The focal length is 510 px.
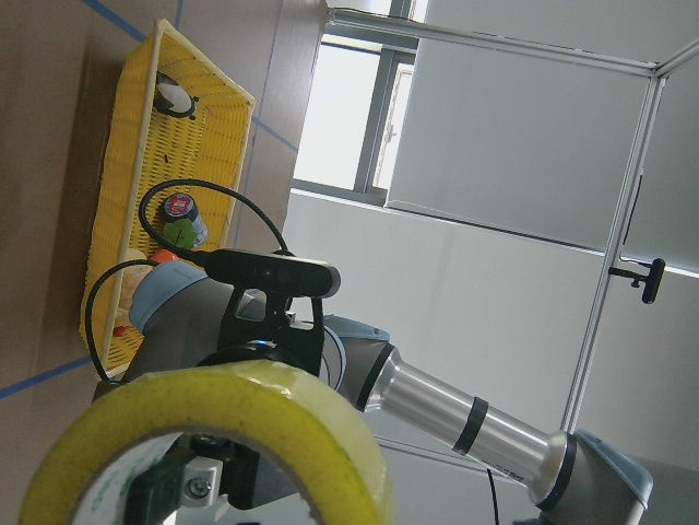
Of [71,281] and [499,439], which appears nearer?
[499,439]

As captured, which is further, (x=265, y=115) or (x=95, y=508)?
(x=265, y=115)

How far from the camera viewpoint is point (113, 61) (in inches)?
21.89

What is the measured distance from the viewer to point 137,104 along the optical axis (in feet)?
1.756

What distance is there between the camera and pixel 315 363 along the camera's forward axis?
334 mm

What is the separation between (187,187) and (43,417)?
37.2 cm

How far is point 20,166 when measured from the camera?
459mm

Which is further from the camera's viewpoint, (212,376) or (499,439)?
(499,439)

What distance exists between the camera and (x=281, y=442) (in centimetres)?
17.8

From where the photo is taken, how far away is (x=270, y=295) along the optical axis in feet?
1.077

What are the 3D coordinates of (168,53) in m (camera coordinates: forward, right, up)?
(0.583, -0.208, 0.243)

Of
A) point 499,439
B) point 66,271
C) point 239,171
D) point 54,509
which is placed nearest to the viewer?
point 54,509

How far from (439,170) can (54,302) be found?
6.740ft

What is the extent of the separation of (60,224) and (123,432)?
1.393ft

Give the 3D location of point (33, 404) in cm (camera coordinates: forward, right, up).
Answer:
(55.0, -34.4, -15.2)

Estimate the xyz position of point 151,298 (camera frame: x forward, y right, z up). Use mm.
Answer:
(405, -158, -27)

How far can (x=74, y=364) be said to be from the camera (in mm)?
612

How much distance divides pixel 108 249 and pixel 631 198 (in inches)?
51.14

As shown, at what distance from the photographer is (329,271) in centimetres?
31.5

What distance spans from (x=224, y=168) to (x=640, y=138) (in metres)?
1.145

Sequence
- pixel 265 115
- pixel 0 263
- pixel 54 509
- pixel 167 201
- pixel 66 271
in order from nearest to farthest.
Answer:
pixel 54 509 < pixel 0 263 < pixel 66 271 < pixel 167 201 < pixel 265 115

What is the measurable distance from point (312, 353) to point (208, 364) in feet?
0.256

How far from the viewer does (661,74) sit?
4.265 feet
